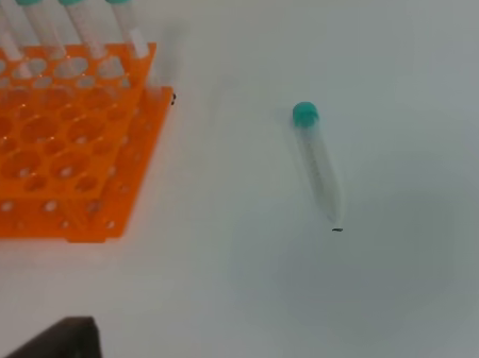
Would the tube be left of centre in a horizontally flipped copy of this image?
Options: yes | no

yes

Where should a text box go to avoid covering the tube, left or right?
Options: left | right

left

